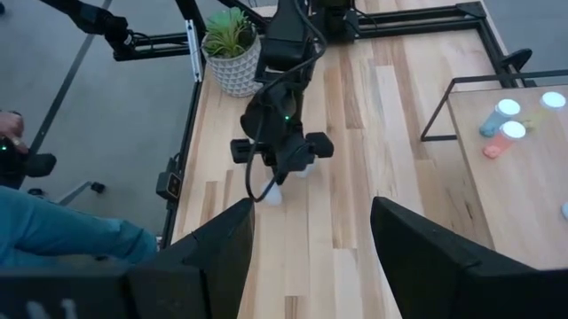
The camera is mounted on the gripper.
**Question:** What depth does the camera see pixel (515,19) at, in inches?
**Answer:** 75.0 inches

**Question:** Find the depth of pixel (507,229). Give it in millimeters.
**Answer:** 376 millimeters

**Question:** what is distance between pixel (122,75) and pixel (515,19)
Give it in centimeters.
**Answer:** 274.2 centimeters

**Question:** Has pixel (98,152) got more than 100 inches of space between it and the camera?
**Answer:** no

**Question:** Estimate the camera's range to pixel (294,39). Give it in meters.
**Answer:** 0.408 meters

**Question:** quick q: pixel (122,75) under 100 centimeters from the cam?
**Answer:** no

